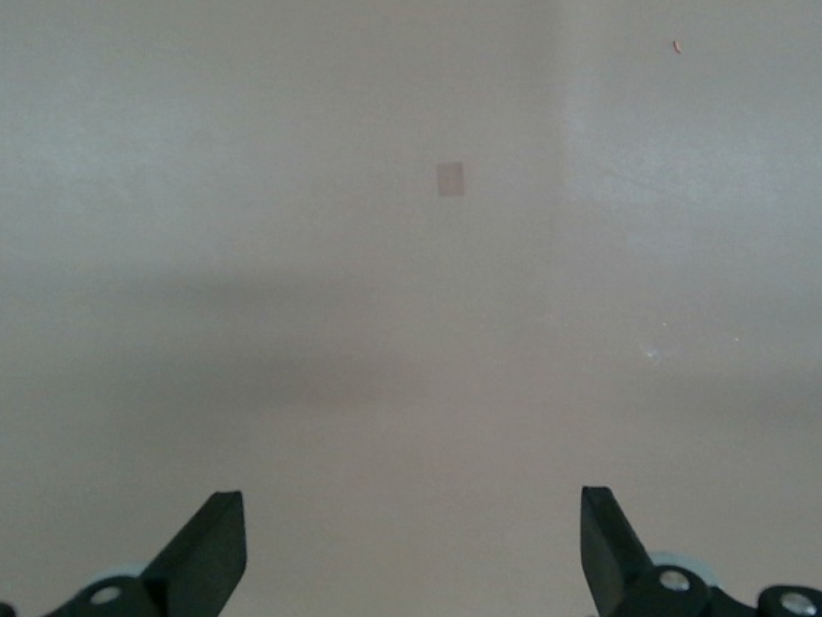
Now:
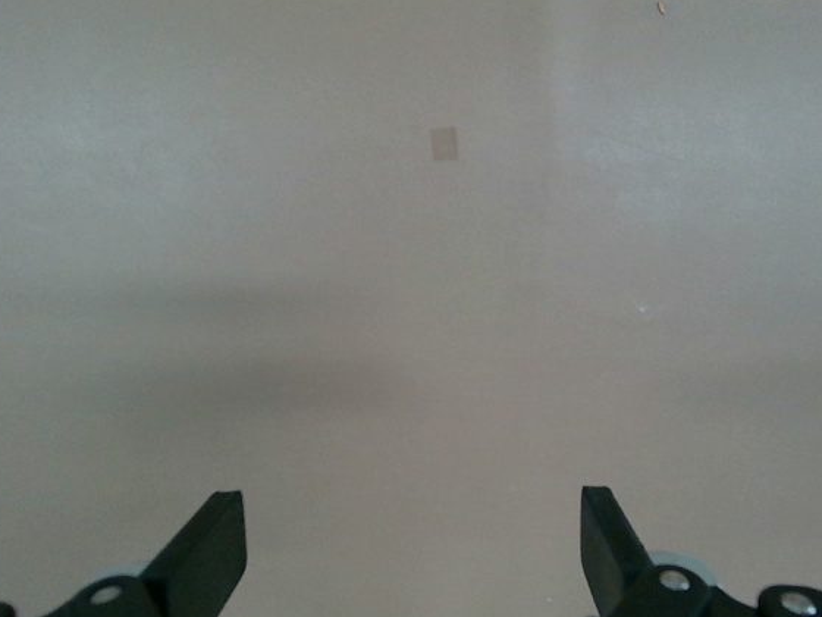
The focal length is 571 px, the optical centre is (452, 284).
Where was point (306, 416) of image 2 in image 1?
[299, 455]
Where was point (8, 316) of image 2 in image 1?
out of view
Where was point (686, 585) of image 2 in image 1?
on the gripper
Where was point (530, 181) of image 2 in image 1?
[538, 220]
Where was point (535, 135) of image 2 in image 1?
[544, 173]
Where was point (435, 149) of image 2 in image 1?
[440, 184]
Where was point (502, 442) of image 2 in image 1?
[502, 487]
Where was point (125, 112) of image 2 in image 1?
[121, 138]
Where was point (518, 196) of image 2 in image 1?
[526, 235]
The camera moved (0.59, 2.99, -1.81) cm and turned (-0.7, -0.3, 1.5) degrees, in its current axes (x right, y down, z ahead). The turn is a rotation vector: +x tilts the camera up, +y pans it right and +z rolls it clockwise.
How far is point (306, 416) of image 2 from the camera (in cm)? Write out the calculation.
Same point in image 1: (299, 455)
Lens distortion: small
With the camera's turn undone = (299, 455) rotated by (0.7, 0.3, -1.5) degrees = (307, 451)
Shift in y = 451 - 416 = 35 px
Pixels from centre = 451 - 284 = 167 px
Depth = (focal length × move down - pixels from centre × move ahead) / shift = (571 × 2.99 - 167 × (-1.81)) / 35 = (1707.29 - (-302.27)) / 35 = 2009.56 / 35 = 57.4 cm
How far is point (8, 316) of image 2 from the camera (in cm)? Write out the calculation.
Same point in image 1: out of view, so can't triangulate
Depth by eye ≈ 54.9 cm
